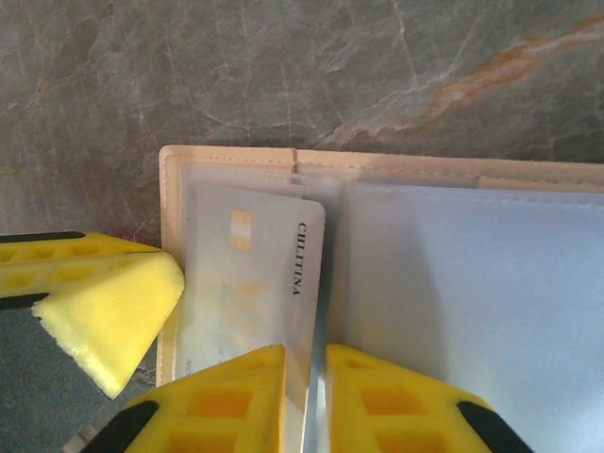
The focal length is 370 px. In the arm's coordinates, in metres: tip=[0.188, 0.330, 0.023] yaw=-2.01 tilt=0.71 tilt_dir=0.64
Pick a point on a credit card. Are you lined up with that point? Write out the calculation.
Credit card: at (250, 283)
Where the gripper would land if it went straight down: (307, 362)
Offset right in the picture ≈ -0.019 m
Offset up in the picture ≈ 0.017 m
Picture right, in the arm's axes = (cos(yaw), sin(yaw)) = (cos(-2.01), sin(-2.01)) = (-0.425, -0.905)
Picture up, in the arm's axes = (-sin(yaw), cos(yaw)) = (0.905, -0.425)
Move = offset right × picture right + offset up × picture up = -0.019 × (-0.425, -0.905) + 0.017 × (0.905, -0.425) = (0.023, 0.010) m
New position = tip + move = (0.188, 0.330) + (0.023, 0.010) = (0.211, 0.340) m
Length of the move = √(0.023² + 0.010²) = 0.025 m
Lined up (within 0.02 m)? 0.025 ≥ 0.02, so no
